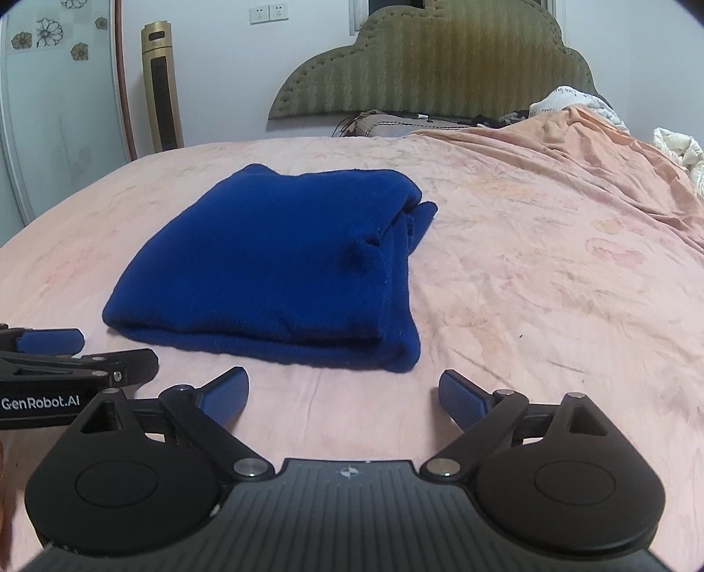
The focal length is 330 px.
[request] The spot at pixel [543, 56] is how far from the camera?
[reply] approximately 43.7 in
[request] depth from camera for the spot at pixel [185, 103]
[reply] approximately 46.9 in
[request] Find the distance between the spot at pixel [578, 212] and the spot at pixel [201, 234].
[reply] approximately 16.6 in
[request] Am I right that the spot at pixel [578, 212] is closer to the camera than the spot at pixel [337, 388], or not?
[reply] no
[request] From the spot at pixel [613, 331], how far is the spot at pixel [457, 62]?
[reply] approximately 59.0 in
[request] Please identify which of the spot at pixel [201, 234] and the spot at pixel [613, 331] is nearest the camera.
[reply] the spot at pixel [613, 331]
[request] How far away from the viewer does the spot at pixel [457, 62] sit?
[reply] approximately 45.7 in
